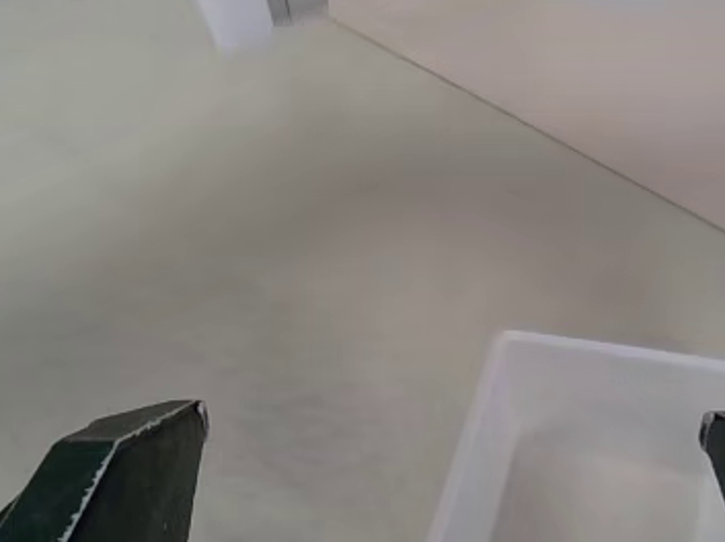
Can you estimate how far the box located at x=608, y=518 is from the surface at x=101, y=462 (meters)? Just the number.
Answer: 0.225
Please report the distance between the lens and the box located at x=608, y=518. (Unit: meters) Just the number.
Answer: 0.259
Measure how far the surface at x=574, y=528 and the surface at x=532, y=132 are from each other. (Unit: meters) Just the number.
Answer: 0.209
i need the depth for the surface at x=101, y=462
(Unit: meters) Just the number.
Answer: 0.072
